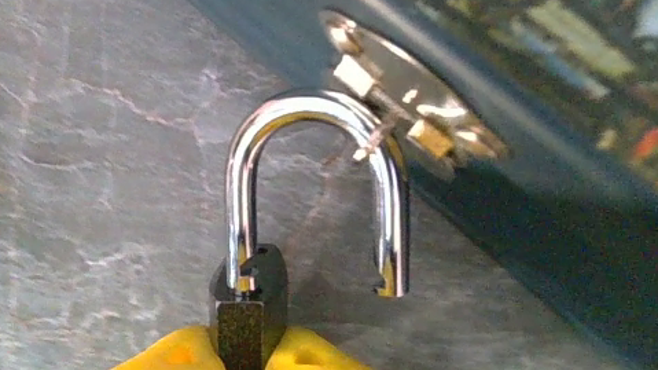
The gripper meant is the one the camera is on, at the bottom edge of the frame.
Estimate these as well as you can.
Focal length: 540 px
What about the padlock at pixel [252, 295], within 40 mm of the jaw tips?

Yes.

